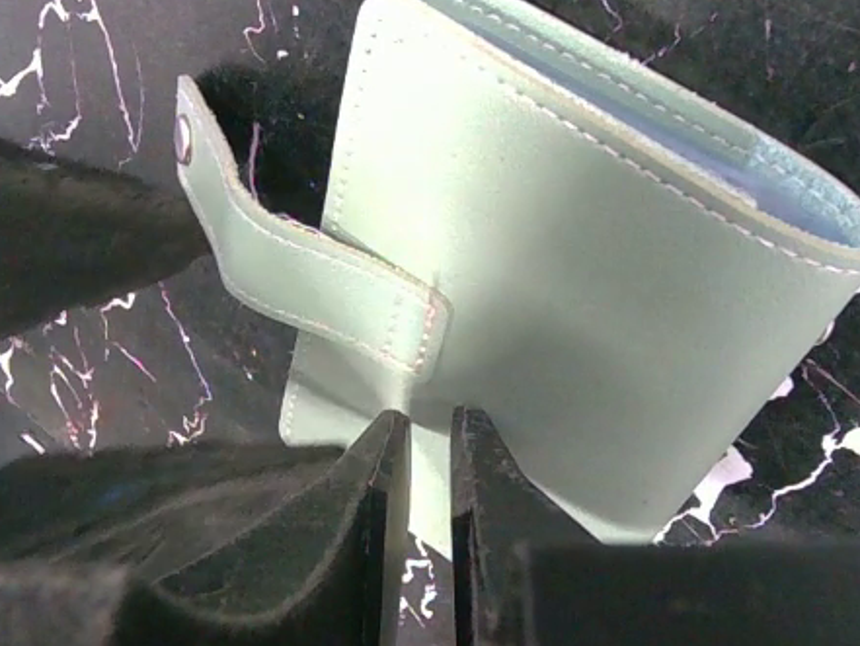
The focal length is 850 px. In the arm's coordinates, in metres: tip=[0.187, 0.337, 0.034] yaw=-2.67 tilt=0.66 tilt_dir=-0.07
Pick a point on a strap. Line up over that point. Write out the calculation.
Strap: at (322, 287)
Spot straight below the gripper: (487, 372)
Gap right in the picture ~ -0.018 m
Gap up in the picture ~ 0.024 m
Picture right, in the arm's axes = (cos(yaw), sin(yaw)) = (cos(-2.67), sin(-2.67)) = (-0.891, -0.454)
Picture up, in the arm's axes = (-sin(yaw), cos(yaw)) = (0.454, -0.891)
Move = gap right * picture right + gap up * picture up = -0.018 * (-0.891, -0.454) + 0.024 * (0.454, -0.891) = (0.027, -0.013) m
Goal = tip + move = (0.187, 0.337) + (0.027, -0.013) = (0.214, 0.324) m
Distance to move = sqrt(0.027**2 + (-0.013)**2) = 0.030 m
Lined up already (within 0.02 m)? 0.030 >= 0.02, so no
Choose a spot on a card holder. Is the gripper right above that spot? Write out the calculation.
Card holder: at (582, 264)
Spot straight below the gripper: (487, 372)
Gap right in the picture ~ 0.027 m
Gap up in the picture ~ 0.039 m
Picture right, in the arm's axes = (cos(yaw), sin(yaw)) = (cos(-2.67), sin(-2.67)) = (-0.891, -0.454)
Picture up, in the arm's axes = (-sin(yaw), cos(yaw)) = (0.454, -0.891)
Move = gap right * picture right + gap up * picture up = 0.027 * (-0.891, -0.454) + 0.039 * (0.454, -0.891) = (-0.006, -0.047) m
Goal = tip + move = (0.187, 0.337) + (-0.006, -0.047) = (0.181, 0.290) m
Distance to move = sqrt((-0.006)**2 + (-0.047)**2) = 0.047 m
Lined up (within 0.02 m)? 0.047 >= 0.02, so no
